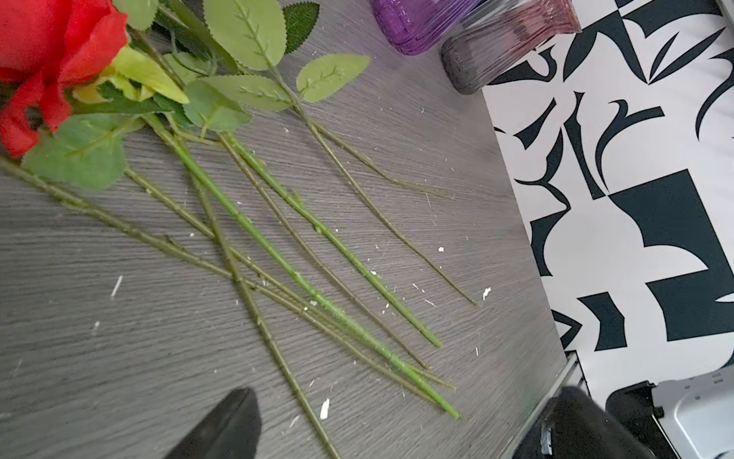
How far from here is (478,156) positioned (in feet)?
2.120

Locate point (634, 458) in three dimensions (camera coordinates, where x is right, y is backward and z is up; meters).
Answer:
(0.049, -0.068, -0.039)

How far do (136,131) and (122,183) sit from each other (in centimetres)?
3.1

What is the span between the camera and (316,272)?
0.938 ft

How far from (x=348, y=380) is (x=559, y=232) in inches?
25.43

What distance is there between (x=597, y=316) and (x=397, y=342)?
57.9 cm

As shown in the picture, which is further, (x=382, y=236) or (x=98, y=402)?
(x=382, y=236)

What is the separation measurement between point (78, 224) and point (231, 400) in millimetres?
141

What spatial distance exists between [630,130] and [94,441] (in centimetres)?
84.3

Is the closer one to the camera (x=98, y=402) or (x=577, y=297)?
(x=98, y=402)

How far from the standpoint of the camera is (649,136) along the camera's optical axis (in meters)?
0.659

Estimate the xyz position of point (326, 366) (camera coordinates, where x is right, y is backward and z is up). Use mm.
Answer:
(-25, -269, -86)

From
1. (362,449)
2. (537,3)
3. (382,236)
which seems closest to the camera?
(362,449)

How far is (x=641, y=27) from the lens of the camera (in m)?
0.664

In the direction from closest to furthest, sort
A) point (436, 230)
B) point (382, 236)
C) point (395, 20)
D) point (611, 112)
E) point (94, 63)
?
point (94, 63) → point (382, 236) → point (436, 230) → point (395, 20) → point (611, 112)

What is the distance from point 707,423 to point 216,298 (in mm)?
484

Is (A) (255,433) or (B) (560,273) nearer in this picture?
(A) (255,433)

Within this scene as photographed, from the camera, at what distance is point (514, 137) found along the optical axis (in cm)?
82.2

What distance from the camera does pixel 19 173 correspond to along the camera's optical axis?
0.556 ft

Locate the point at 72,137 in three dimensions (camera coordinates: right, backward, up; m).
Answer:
(-0.130, -0.179, 0.039)

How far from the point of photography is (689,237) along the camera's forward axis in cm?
62.3

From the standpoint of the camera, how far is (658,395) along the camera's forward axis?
41.2 centimetres

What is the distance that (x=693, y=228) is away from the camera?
620 millimetres
